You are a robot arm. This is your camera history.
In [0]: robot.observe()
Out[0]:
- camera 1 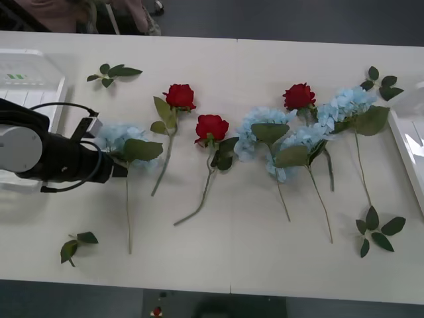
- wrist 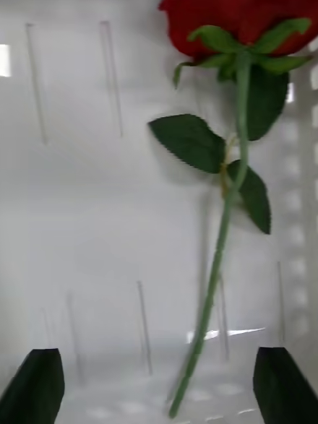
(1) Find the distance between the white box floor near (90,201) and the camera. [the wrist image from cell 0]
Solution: 19.5 cm
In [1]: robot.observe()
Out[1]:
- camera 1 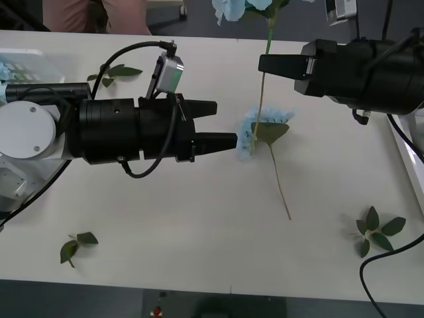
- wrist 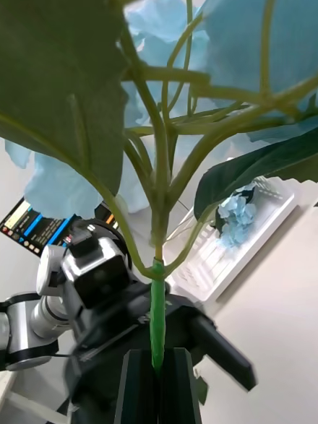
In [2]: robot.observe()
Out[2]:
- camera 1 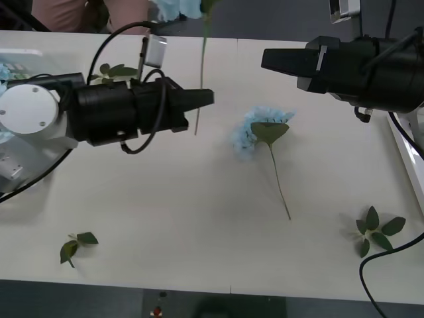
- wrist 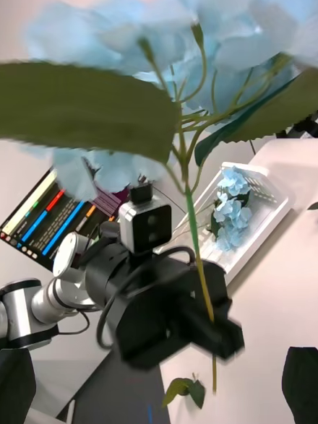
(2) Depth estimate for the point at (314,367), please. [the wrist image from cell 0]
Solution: 21.2 cm
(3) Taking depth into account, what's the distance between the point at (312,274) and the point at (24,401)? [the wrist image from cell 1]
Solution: 311.7 cm
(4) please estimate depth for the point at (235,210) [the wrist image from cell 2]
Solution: 74.4 cm
